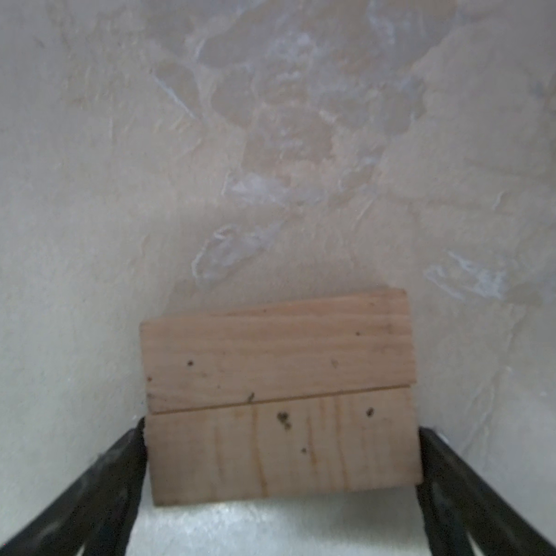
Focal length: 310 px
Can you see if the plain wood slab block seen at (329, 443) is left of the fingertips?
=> No.
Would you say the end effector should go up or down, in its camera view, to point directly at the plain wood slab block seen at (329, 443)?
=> up
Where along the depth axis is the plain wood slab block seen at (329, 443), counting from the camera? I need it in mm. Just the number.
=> 85
